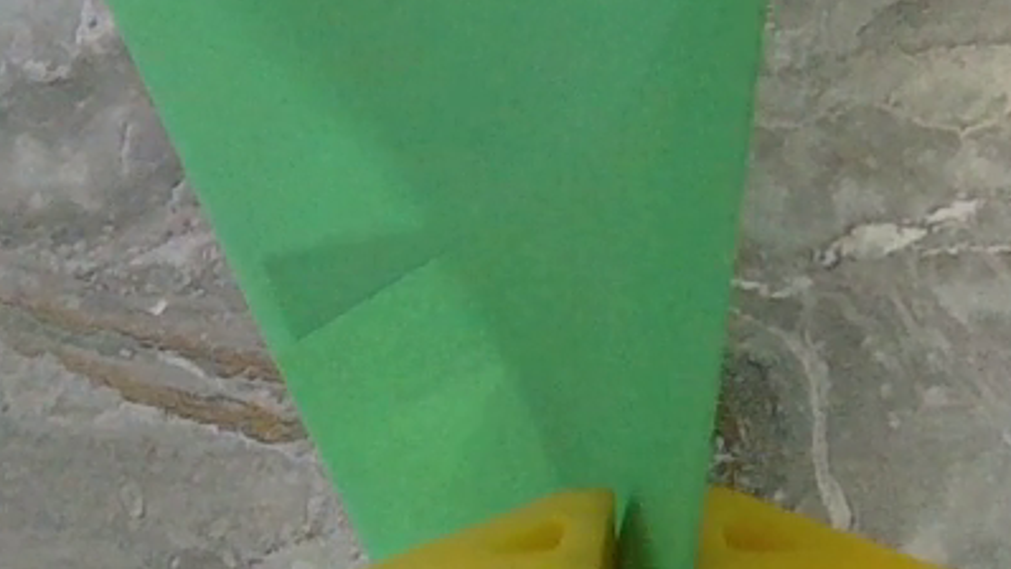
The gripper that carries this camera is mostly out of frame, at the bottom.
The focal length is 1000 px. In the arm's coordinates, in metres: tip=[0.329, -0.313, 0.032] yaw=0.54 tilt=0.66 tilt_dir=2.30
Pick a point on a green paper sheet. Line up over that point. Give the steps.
Green paper sheet: pixel (440, 29)
Going straight down, the gripper lands at: (655, 525)
Offset right in the image: about -0.024 m
Offset up in the image: about 0.054 m
Image right, in the arm's axes = (cos(yaw), sin(yaw)) = (cos(0.54), sin(0.54)) = (0.858, 0.514)
Image up, in the arm's axes = (-sin(yaw), cos(yaw)) = (-0.514, 0.858)
Move = offset right * image right + offset up * image up = -0.024 * (0.858, 0.514) + 0.054 * (-0.514, 0.858) = (-0.048, 0.034) m
Goal = tip + move = (0.329, -0.313) + (-0.048, 0.034) = (0.281, -0.279) m
Length of the move = sqrt((-0.048)^2 + 0.034^2) = 0.059 m
Lined up before moving (within 0.02 m)? 0.059 >= 0.02, so no
